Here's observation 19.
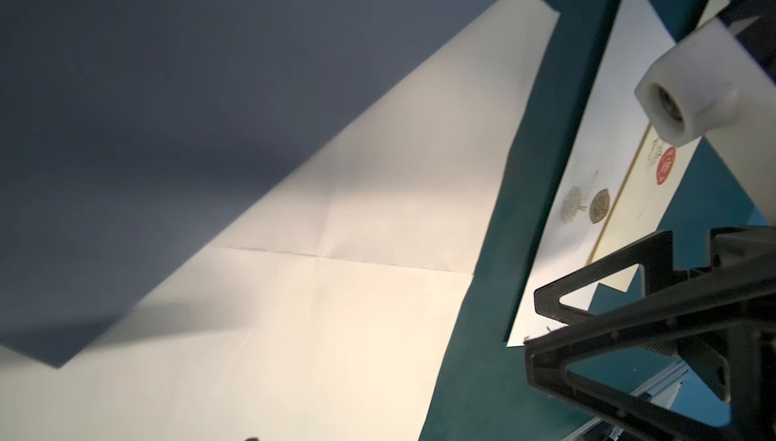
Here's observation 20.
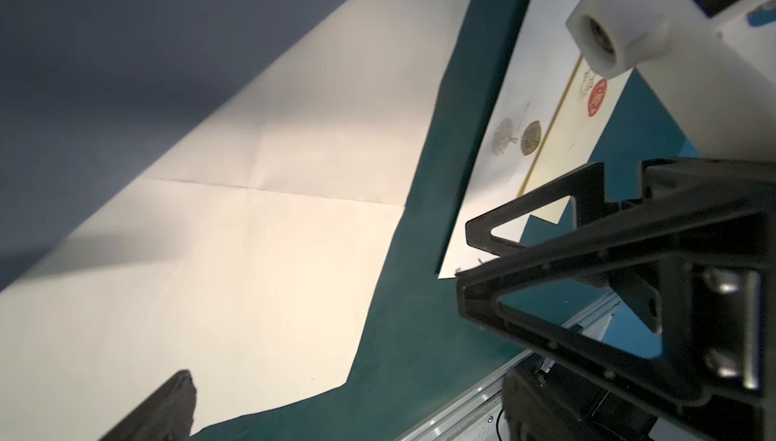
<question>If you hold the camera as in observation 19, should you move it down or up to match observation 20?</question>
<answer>down</answer>
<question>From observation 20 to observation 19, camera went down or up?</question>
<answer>up</answer>
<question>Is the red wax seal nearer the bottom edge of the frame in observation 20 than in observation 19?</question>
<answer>no</answer>
